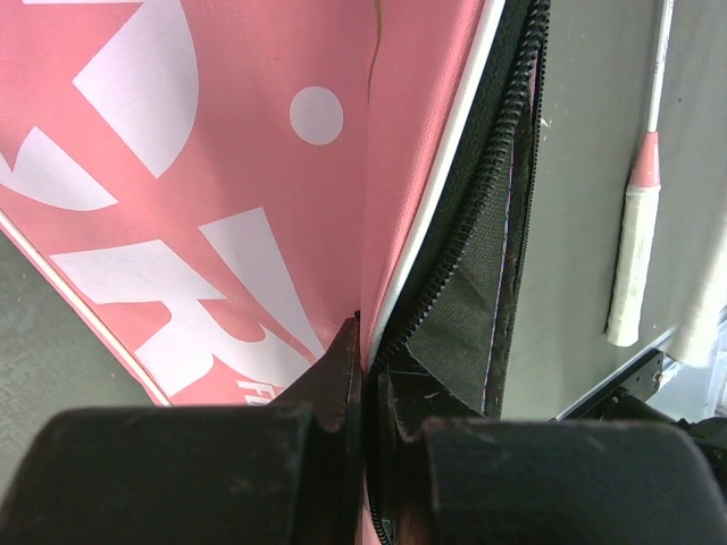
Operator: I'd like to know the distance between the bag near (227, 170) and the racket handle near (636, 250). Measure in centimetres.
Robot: 36 centimetres
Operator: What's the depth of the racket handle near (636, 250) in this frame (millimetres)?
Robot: 394 millimetres
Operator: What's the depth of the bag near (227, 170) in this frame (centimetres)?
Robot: 20 centimetres
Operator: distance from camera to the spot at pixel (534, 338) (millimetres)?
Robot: 396 millimetres
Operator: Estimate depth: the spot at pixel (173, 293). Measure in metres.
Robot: 0.21 metres
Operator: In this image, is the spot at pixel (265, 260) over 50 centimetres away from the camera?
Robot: No
